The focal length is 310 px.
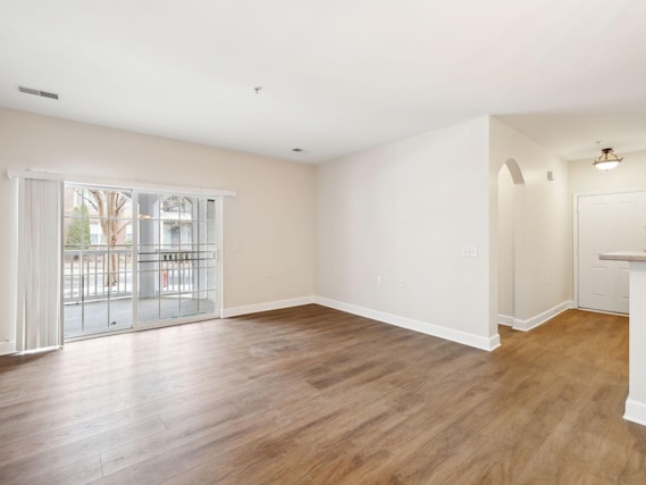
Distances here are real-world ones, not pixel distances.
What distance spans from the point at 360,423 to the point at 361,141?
12.6 ft

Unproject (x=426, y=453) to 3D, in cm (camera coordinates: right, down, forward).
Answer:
(63, 130, 197)

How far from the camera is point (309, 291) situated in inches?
250

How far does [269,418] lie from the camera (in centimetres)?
229

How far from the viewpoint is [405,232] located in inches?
186

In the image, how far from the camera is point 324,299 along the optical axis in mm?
6168

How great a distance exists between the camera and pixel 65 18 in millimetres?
2004

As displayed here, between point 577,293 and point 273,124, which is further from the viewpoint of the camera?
point 577,293

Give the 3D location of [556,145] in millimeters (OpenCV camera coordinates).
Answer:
(3607, -1496, 5032)

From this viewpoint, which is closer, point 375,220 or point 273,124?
point 273,124

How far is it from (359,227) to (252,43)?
3575 millimetres

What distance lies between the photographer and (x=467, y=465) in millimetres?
1879

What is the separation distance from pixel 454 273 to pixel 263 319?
116 inches

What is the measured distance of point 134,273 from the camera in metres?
4.36

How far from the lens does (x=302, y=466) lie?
1.82m

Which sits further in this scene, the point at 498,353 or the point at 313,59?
the point at 498,353

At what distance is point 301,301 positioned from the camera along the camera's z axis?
243 inches

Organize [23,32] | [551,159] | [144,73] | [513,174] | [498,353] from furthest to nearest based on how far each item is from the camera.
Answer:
[551,159], [513,174], [498,353], [144,73], [23,32]

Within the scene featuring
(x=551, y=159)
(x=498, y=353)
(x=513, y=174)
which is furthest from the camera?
(x=551, y=159)

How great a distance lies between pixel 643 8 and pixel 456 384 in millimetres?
2961

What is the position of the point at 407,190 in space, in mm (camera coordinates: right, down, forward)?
(1231, -774, 4704)

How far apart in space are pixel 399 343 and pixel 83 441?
3.22 meters

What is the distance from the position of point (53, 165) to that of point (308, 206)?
3979mm
